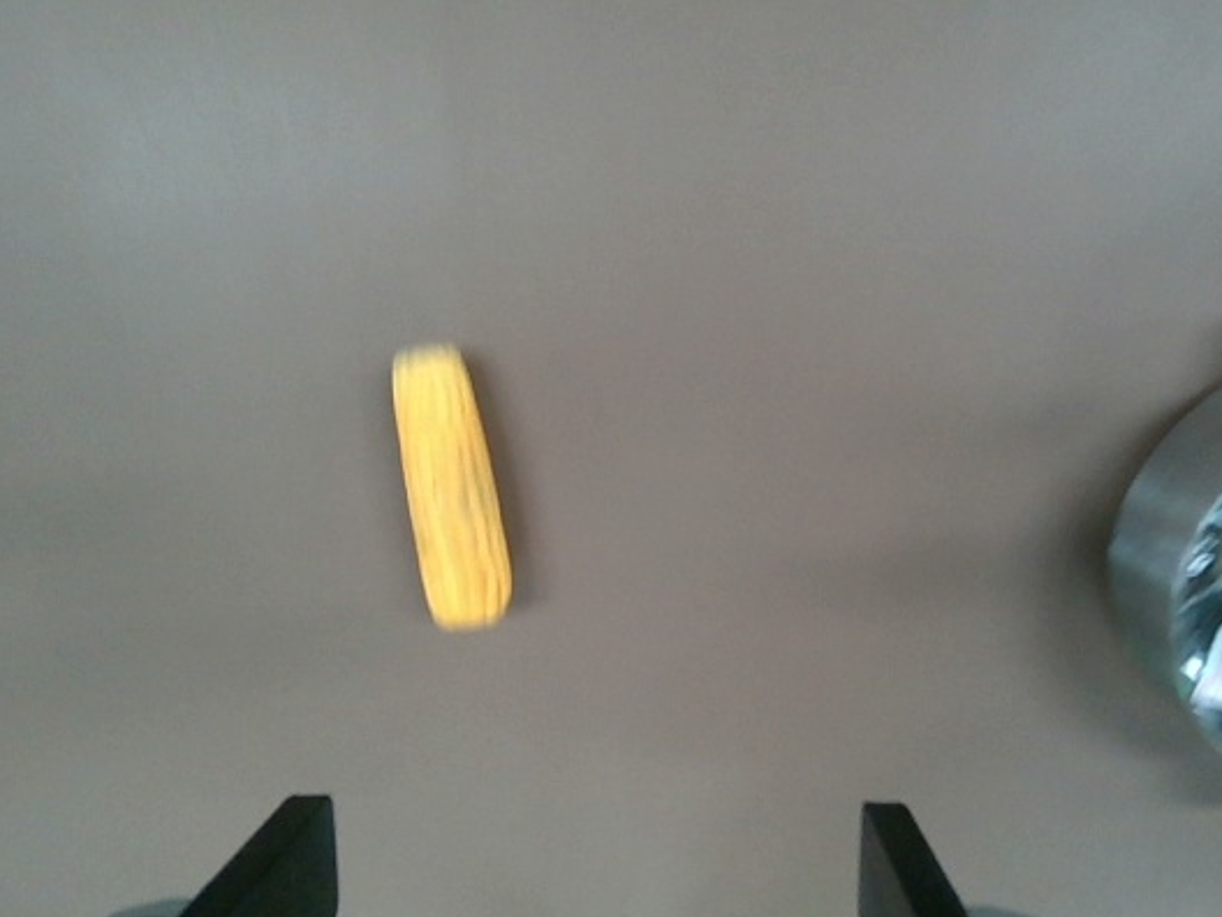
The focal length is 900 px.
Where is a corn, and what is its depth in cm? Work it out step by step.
Pixel: (440, 436)
Edge pixels: (421, 348), (477, 625)
Size in pixels = √((477 − 421)² + (625 − 348)²) = 283 px
Actual size ≈ 15.7 cm
Depth = focal length × actual size ÷ size in pixels = 900 × 15.7 ÷ 283 = 49.9 cm
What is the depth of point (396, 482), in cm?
52.8
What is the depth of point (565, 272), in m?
0.497
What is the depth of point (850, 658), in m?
0.556
